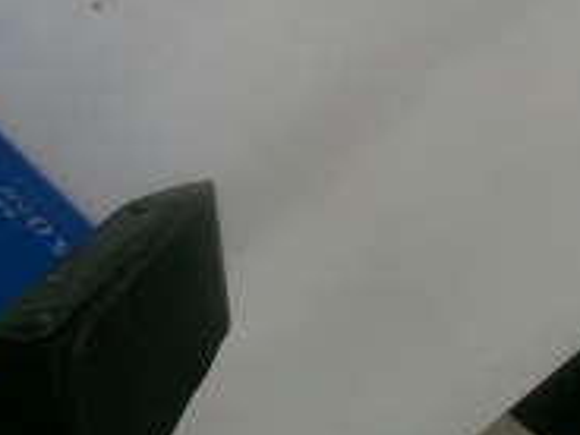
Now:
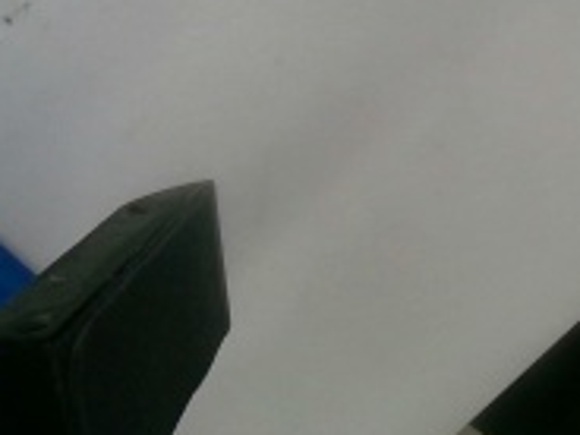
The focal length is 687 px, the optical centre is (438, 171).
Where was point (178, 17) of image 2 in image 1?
[254, 7]
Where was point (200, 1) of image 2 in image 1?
out of view
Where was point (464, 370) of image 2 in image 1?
[511, 355]
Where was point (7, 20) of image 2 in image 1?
[96, 6]
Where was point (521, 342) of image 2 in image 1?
[567, 331]
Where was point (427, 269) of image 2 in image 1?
[479, 257]
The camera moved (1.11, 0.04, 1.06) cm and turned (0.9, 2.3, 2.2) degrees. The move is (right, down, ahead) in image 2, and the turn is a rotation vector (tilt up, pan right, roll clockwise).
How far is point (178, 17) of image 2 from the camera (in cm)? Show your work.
In image 1: (254, 7)
Lens distortion: small
With the camera's turn undone = (254, 7) rotated by (-0.9, -2.3, -2.2) degrees = (219, 24)
Disparity in x = 219 − 178 = 41 px
Pixels from centre = 219 − 438 = -219 px
Depth = (focal length × move right − pixels from centre × move ahead) ÷ disparity = (687 × 1.11 − (-219) × 1.06) ÷ 41 = (762.57 − (-232.14)) ÷ 41 = 994.71 ÷ 41 = 24.3 cm
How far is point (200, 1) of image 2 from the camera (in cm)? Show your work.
In image 1: out of view, so can't triangulate
Depth by eye ≈ 23.9 cm
